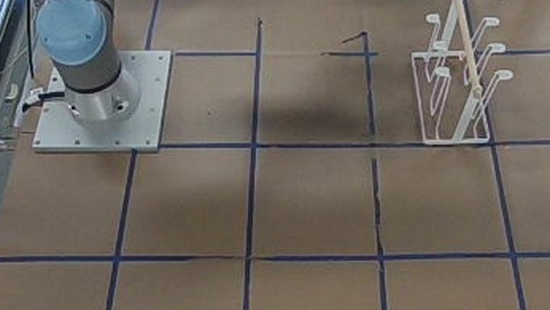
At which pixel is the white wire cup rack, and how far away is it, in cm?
(453, 91), 122.7 cm
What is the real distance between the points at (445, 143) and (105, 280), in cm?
69.8
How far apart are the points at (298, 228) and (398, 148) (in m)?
0.26
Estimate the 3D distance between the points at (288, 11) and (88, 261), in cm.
70.6
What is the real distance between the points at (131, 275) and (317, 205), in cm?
36.1
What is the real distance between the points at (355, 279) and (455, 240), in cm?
20.0
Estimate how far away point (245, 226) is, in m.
1.09
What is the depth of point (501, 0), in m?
1.37
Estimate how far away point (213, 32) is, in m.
1.34
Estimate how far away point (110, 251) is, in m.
1.07
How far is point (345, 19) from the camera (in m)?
1.35
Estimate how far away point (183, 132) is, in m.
1.20
